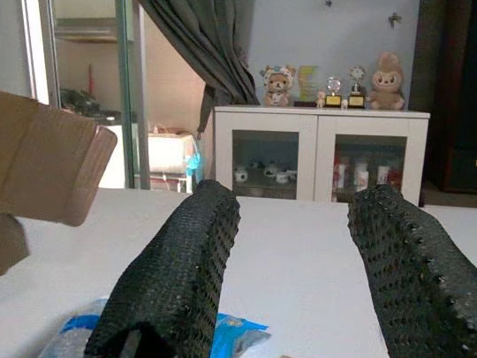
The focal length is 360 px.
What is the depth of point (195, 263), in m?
0.064
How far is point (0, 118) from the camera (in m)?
0.250
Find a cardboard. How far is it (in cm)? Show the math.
Position in the image: (49, 153)
Endpoints: (36, 218), (52, 108)
Span in the image = √((52 − 36)² + (218 − 108)²) = 111 px
Actual span ≈ 9.1 cm
Distance from the camera = focal length × actual span / span in the image = 360 × 9.1 / 111 = 29.5 cm
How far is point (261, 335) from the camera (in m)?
0.332
